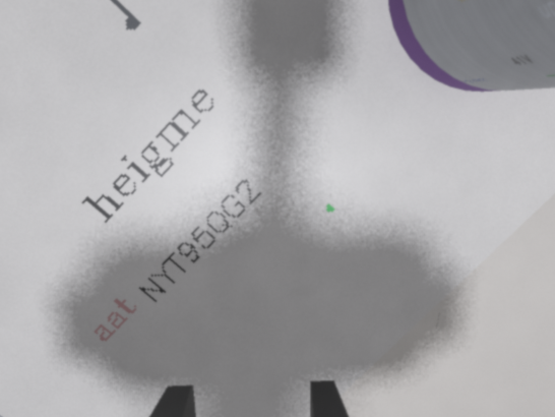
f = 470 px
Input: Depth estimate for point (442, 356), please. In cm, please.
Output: The camera is 16.2 centimetres from point (442, 356).
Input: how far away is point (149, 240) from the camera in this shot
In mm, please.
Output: It's 150 millimetres away.
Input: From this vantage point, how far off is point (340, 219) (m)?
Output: Looks like 0.150 metres.
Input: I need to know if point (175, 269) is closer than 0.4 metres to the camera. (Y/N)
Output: Y
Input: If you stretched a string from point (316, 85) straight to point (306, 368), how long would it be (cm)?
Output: 9.4 centimetres or so.
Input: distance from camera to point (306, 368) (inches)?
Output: It's about 6.4 inches away.
